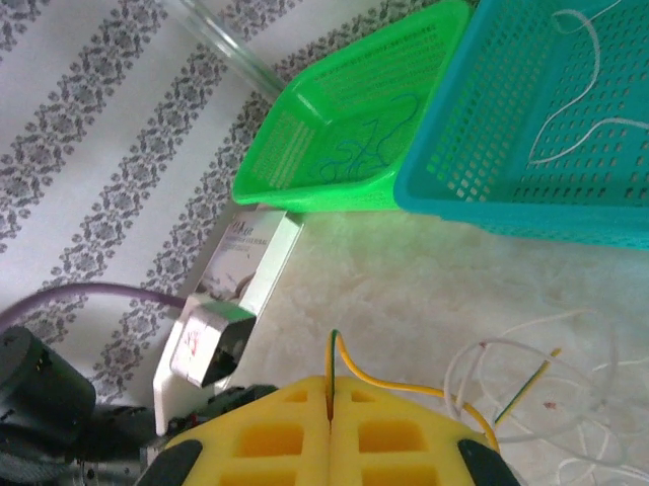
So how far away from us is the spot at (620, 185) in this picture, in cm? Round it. 32 centimeters.
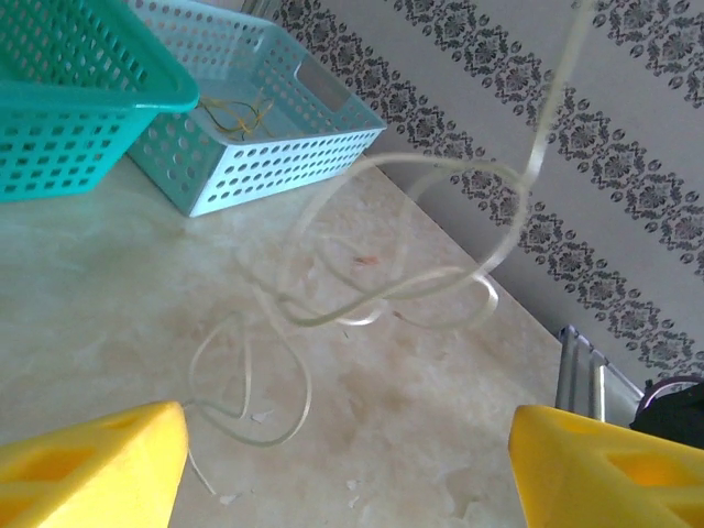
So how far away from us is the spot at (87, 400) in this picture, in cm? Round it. 22 centimeters.
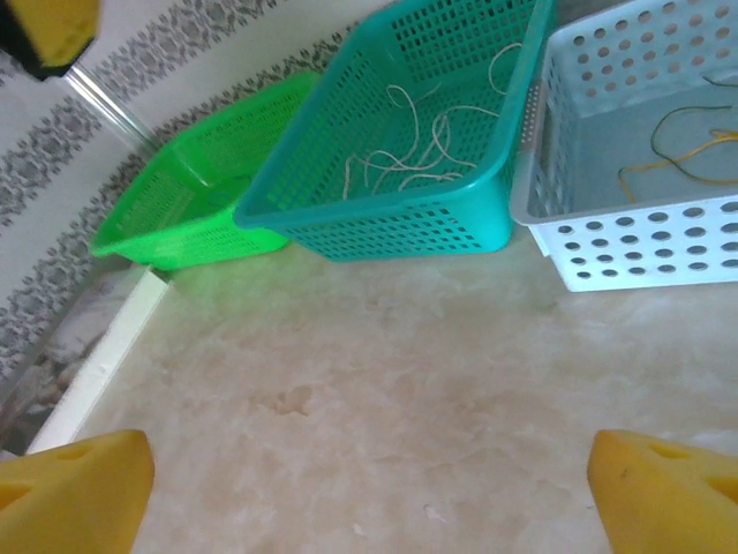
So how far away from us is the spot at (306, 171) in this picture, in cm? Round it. 47 centimeters.
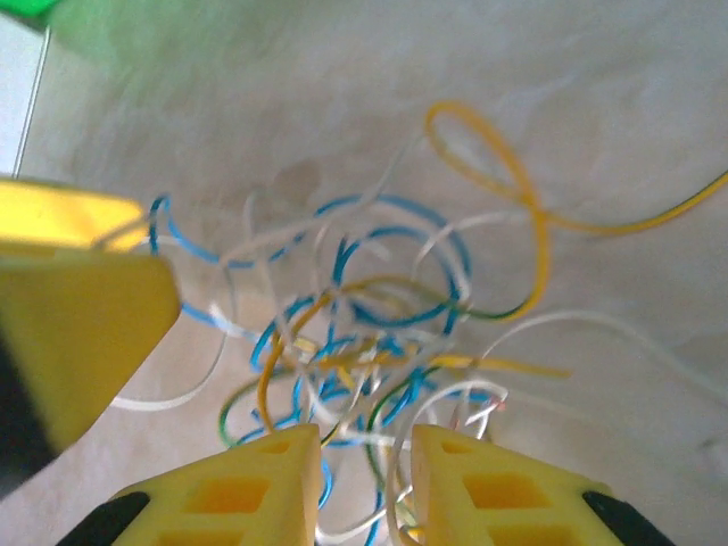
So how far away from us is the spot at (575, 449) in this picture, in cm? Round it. 11 centimeters.
